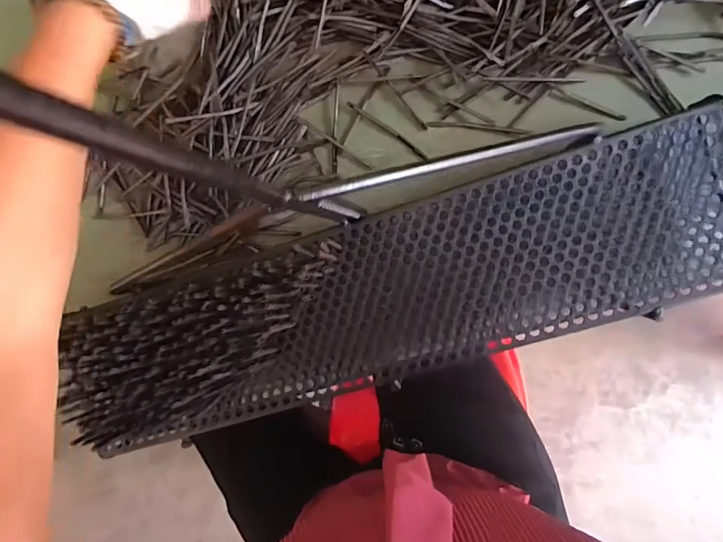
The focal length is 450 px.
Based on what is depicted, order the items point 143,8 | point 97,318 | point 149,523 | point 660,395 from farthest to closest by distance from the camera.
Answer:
point 149,523 > point 660,395 > point 97,318 > point 143,8

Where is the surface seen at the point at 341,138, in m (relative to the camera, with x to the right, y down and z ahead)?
(-0.020, -0.134, 0.453)

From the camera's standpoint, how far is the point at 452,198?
1.209ft

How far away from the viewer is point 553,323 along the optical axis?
0.36 meters

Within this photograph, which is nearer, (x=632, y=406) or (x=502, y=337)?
(x=502, y=337)

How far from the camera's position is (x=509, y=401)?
50.4 centimetres

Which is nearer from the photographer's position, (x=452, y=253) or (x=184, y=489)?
(x=452, y=253)

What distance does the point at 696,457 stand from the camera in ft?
3.37

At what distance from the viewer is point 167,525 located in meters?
1.26

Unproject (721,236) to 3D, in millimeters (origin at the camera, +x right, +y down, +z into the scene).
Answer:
(275, -27, 338)

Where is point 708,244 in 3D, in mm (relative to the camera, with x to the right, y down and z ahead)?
(266, -21, 340)

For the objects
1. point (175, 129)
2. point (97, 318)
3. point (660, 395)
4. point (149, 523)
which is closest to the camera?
point (97, 318)

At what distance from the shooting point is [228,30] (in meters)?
0.45

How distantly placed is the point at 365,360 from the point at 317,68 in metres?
0.29

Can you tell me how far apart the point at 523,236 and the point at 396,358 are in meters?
0.15

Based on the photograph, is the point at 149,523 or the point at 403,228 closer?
the point at 403,228

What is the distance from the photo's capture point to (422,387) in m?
0.52

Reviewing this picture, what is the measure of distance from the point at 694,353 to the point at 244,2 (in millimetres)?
1112

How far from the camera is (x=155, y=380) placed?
0.38 metres

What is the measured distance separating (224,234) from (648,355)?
1000 mm

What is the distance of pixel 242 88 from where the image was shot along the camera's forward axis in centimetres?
45.6

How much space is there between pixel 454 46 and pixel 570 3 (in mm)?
101

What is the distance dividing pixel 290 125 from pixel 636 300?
0.35 meters
